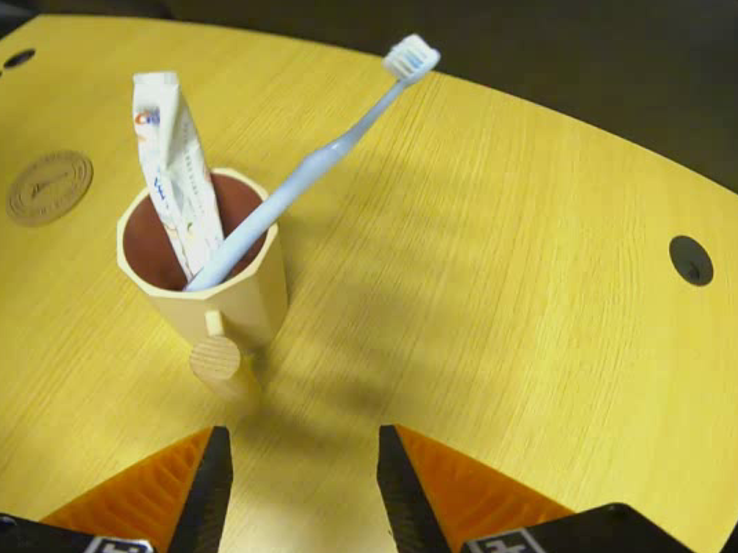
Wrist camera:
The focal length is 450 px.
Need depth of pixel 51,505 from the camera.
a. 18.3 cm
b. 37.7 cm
a
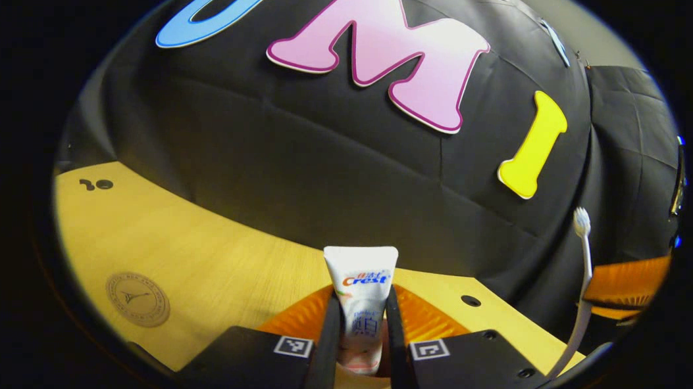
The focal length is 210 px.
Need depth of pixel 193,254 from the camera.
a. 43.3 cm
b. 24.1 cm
b
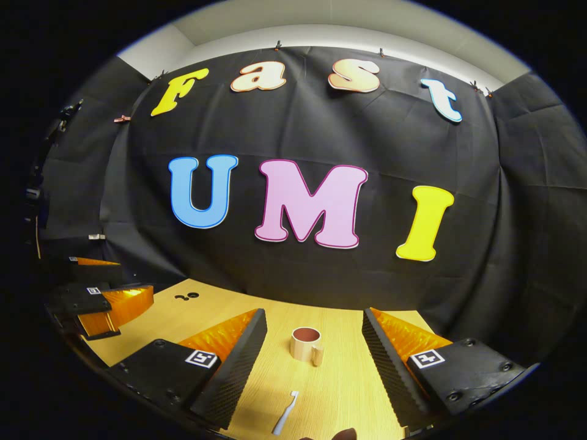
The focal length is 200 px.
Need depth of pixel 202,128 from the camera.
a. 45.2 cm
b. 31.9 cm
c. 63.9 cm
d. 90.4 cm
c
